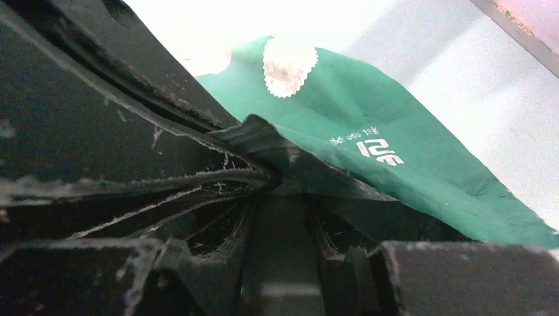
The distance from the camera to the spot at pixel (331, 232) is 8.5 cm.
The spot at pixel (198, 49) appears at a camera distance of 43.1 cm.
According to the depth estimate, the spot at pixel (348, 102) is 13.4 cm from the camera.
